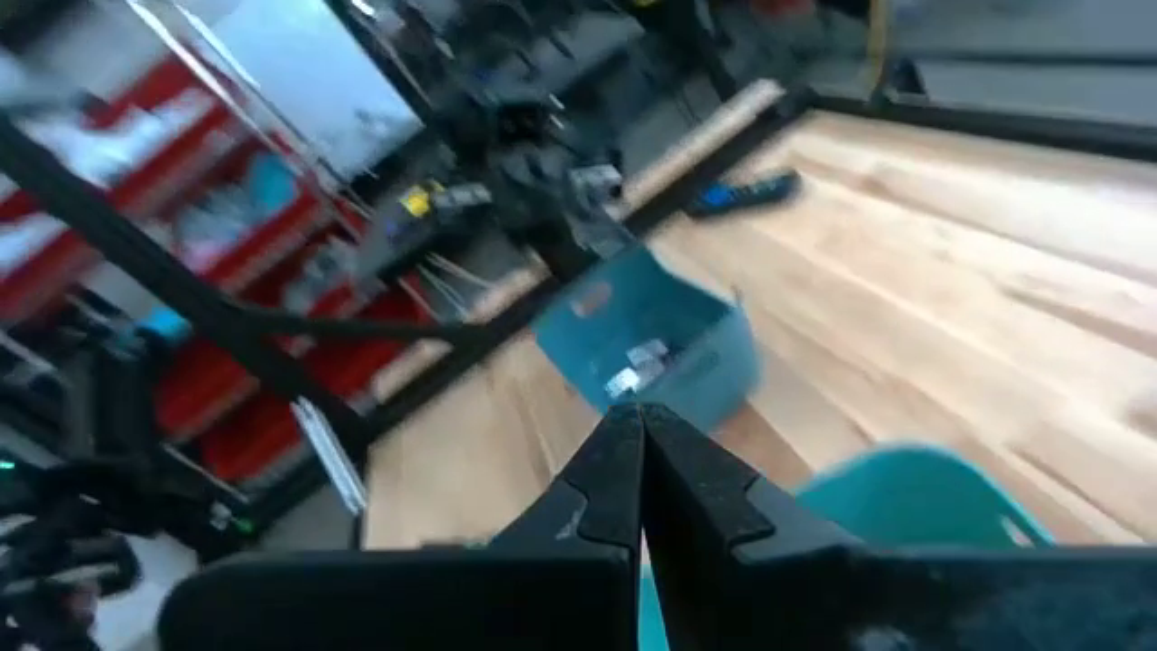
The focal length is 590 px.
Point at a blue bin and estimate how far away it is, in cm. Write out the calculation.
Position in the image: (628, 306)
Opposite edges: (595, 406), (707, 293)
Span in the image = sqrt((707 - 595)^2 + (406 - 293)^2) = 159 px
Real span ≈ 15.4 cm
Distance from the camera = focal length * real span / span in the image = 590 * 15.4 / 159 = 57.1 cm
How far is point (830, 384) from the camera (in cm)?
43.5
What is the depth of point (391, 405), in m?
0.802
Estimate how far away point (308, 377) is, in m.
0.723
